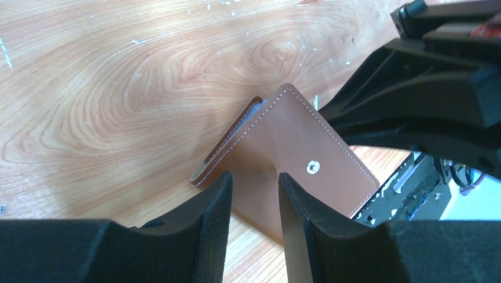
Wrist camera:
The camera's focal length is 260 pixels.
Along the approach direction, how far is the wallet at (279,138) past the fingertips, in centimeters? Estimated 1.8 centimeters.
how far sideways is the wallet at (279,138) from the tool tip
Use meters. Roughly 0.015 meters right.
